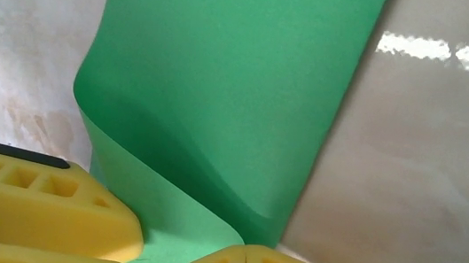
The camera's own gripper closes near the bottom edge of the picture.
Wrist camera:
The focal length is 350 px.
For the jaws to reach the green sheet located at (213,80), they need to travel 0.010m to the left, 0.042m up and 0.028m forward.
